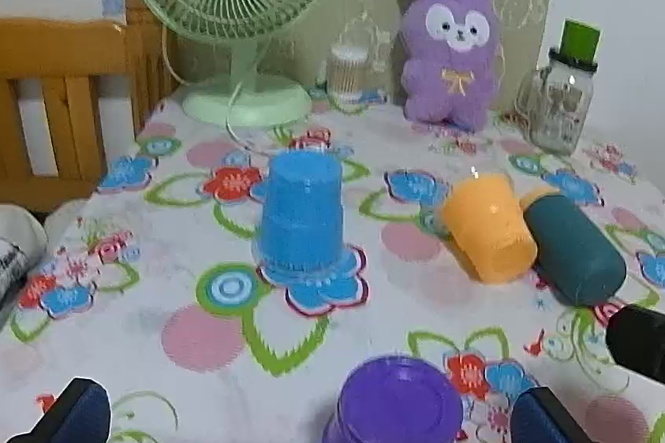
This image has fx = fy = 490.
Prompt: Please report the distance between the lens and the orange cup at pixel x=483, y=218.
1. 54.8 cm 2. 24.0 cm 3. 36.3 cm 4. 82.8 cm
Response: 3

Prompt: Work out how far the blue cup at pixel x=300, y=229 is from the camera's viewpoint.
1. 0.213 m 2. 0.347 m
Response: 2

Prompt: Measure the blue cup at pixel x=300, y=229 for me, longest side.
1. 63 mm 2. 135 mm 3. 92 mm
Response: 3

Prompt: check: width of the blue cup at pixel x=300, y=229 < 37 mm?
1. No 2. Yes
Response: 1

